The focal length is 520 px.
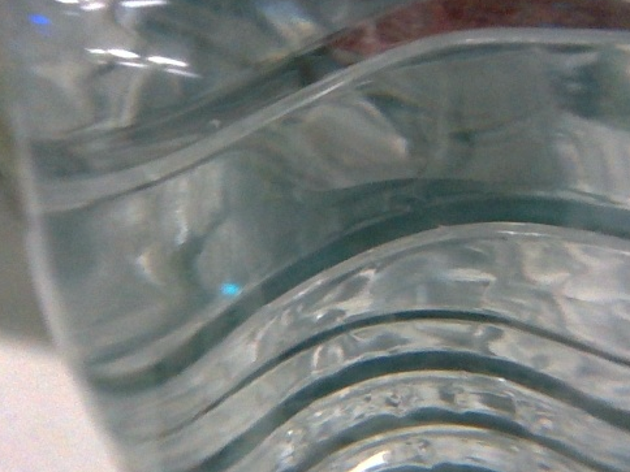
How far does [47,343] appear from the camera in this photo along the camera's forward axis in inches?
9.89

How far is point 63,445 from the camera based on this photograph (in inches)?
8.48

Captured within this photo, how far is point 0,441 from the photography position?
0.222m

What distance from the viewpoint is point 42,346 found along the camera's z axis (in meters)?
0.251

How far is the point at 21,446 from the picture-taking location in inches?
8.59

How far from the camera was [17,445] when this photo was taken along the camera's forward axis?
0.719 feet

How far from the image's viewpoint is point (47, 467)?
211 mm

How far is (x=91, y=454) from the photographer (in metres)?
0.211
